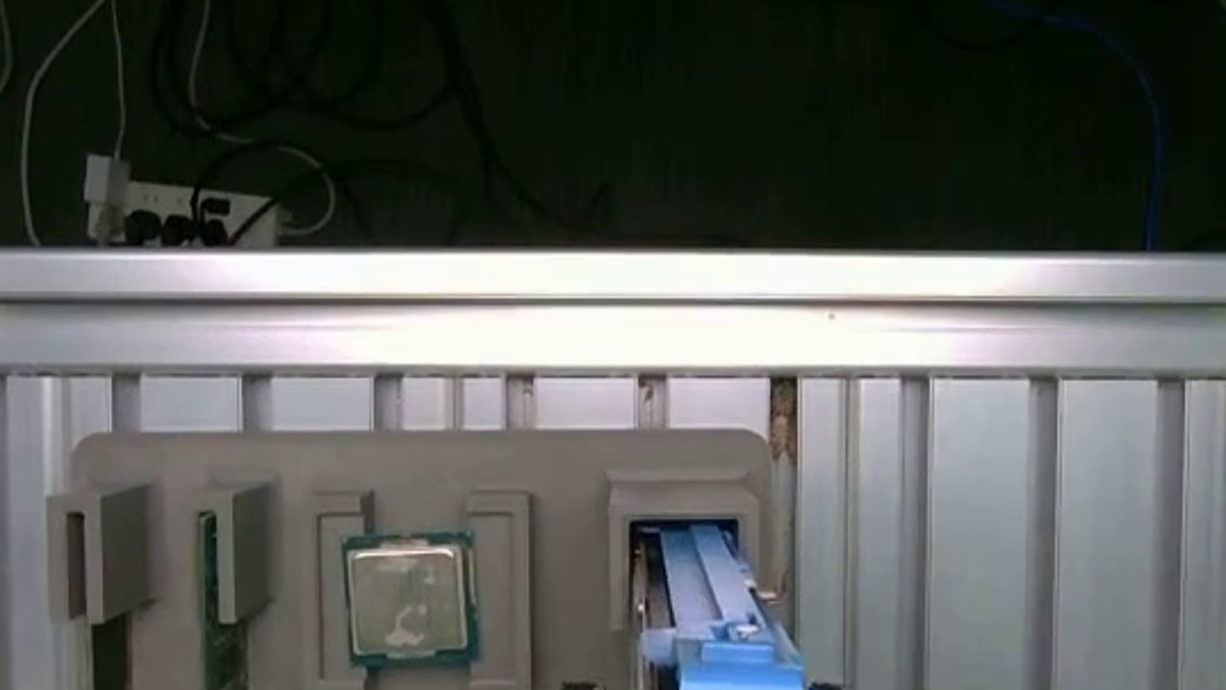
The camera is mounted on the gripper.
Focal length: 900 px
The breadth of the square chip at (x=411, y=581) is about 3.4 cm.
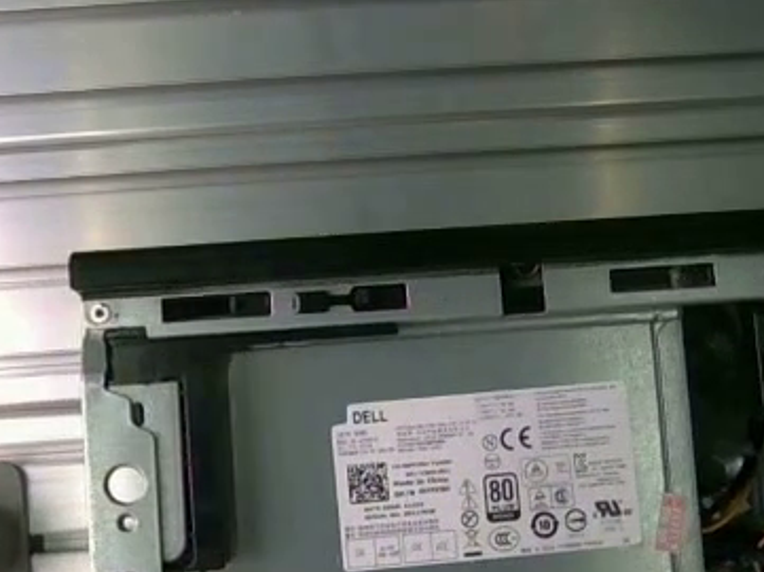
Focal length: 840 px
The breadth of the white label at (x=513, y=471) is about 4.2 cm.
